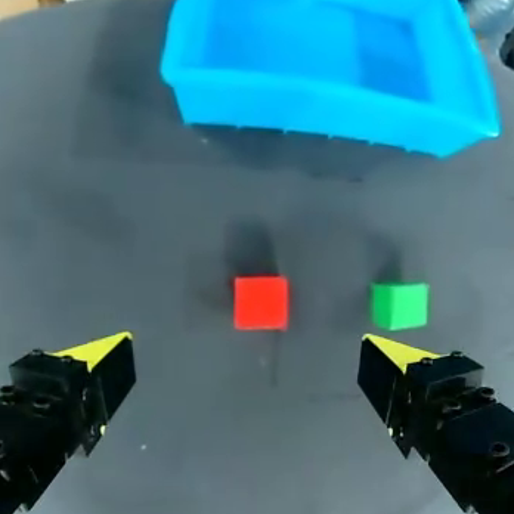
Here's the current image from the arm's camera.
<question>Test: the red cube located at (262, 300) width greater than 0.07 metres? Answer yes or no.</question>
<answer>No</answer>
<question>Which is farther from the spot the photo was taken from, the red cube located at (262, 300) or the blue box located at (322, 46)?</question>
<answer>The blue box</answer>
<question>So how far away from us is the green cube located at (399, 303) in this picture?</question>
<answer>18.3 centimetres</answer>
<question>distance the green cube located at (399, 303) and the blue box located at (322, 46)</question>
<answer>21.4 centimetres</answer>
